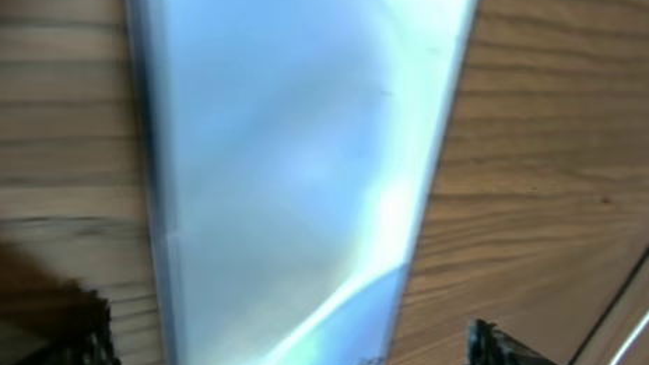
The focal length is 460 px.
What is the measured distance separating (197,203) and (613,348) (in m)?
0.565

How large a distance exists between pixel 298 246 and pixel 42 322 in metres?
0.056

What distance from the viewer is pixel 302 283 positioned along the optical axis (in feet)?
0.382

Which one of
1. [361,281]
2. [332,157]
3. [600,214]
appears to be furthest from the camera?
[600,214]

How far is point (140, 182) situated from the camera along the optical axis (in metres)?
0.084

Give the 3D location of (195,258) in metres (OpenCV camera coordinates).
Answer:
(-0.027, 0.016, 0.092)

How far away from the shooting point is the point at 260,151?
0.090 metres

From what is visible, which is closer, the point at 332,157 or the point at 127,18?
the point at 127,18

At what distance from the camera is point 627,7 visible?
171 millimetres

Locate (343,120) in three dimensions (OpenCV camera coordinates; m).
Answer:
(0.004, -0.013, 0.099)

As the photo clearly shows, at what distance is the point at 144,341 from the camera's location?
0.102 meters

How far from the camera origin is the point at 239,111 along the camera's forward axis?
82 millimetres

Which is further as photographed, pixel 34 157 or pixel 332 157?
pixel 332 157

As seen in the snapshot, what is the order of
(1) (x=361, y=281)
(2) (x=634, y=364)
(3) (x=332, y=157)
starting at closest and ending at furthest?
(3) (x=332, y=157) → (1) (x=361, y=281) → (2) (x=634, y=364)

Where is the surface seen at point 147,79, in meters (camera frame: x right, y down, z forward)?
(-0.029, -0.017, 0.073)

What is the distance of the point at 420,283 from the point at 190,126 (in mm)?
120

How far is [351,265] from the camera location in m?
0.125

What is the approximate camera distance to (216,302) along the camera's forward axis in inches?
3.96

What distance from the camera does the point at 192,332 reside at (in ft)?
0.327

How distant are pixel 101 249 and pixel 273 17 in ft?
0.178

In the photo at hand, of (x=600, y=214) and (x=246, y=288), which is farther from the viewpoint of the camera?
(x=600, y=214)

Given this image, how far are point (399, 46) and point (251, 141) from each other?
1.50 inches

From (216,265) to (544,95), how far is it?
129 millimetres
